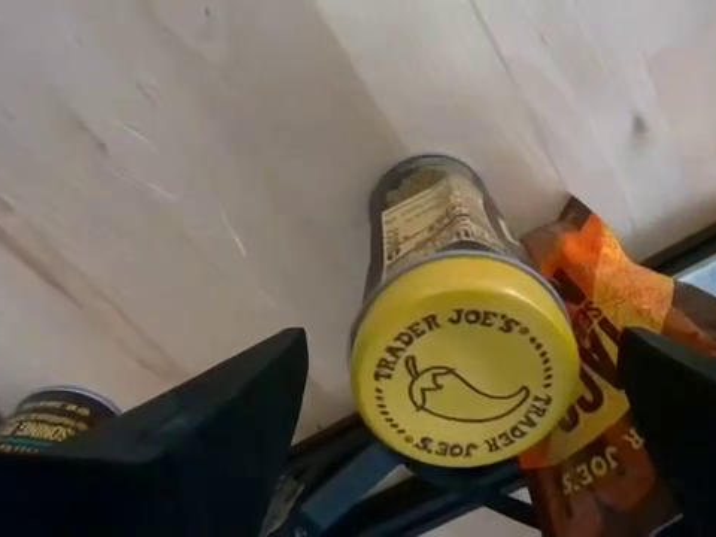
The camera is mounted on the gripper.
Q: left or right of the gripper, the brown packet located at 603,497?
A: right
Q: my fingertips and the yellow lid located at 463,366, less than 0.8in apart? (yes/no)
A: yes
